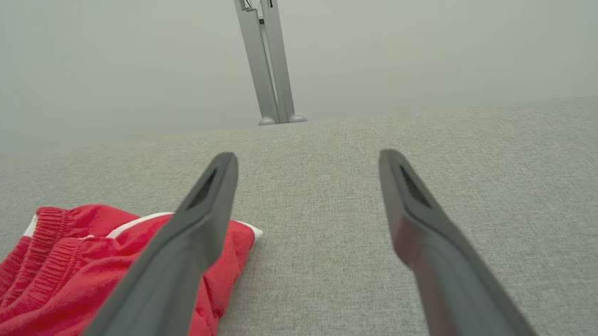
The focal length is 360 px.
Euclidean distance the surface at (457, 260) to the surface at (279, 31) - 0.66 metres
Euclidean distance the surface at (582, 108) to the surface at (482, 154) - 0.17 metres
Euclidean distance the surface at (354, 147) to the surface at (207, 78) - 0.47 metres
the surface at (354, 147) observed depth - 0.37 metres
